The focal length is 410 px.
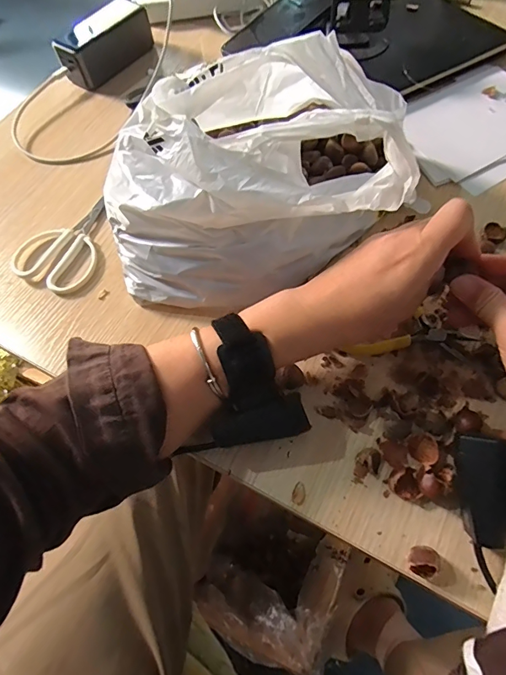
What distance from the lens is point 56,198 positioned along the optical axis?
0.470 meters

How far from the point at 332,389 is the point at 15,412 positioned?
0.780 ft

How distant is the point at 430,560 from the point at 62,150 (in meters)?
0.588

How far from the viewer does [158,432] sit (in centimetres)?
28.4

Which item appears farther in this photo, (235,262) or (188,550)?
(188,550)

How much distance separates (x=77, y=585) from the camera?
1.416 feet

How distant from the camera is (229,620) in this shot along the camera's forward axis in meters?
0.641

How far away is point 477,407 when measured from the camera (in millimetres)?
329

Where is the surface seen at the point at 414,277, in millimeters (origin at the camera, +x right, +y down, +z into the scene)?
(107, -40, 270)

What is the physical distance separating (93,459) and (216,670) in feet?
1.431

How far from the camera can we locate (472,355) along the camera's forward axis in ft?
1.142

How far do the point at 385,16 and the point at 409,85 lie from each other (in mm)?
84

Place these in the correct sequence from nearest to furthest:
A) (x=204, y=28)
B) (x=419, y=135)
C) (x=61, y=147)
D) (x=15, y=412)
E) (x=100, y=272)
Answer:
1. (x=15, y=412)
2. (x=100, y=272)
3. (x=419, y=135)
4. (x=61, y=147)
5. (x=204, y=28)

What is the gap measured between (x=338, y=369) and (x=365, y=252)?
10.8 centimetres

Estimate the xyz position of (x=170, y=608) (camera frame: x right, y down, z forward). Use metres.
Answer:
(-0.093, 0.304, 0.457)

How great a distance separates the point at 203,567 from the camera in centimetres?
70.3

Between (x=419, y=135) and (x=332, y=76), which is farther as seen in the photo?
(x=419, y=135)

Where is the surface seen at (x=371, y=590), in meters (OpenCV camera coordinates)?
(0.227, 0.483, 0.778)

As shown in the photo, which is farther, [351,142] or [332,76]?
[351,142]

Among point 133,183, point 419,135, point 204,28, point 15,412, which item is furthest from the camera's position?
point 204,28

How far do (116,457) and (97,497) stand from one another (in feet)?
0.122

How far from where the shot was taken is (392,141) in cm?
27.4

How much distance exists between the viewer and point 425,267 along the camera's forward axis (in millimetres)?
269
